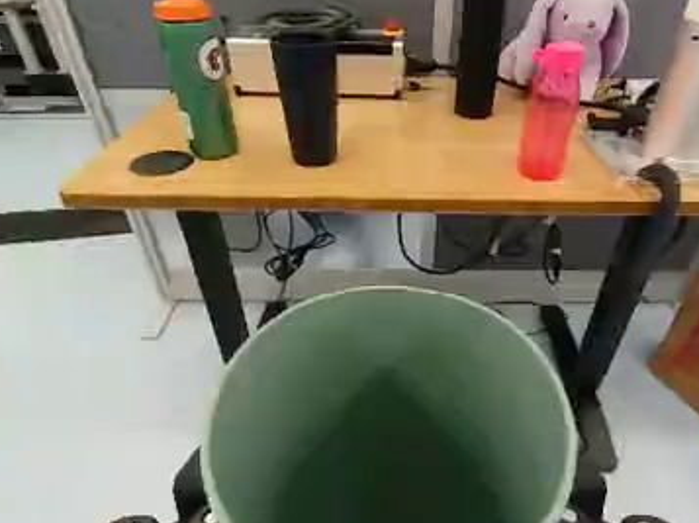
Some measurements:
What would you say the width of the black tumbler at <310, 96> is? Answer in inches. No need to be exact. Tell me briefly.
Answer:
Width-wise, the black tumbler at <310, 96> comes in at 3 in.
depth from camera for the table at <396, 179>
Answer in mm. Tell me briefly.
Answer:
The table at <396, 179> appears at a camera distance of 686 mm.
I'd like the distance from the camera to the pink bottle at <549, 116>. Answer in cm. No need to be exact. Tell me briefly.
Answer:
Relative to the camera, the pink bottle at <549, 116> sits at a depth of 63 cm.
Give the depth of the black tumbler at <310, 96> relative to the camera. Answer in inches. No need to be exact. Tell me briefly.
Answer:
The camera is separated from the black tumbler at <310, 96> by 25 in.
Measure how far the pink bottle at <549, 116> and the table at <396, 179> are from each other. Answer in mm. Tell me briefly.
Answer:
The straight-line distance between the pink bottle at <549, 116> and the table at <396, 179> is 226 mm.
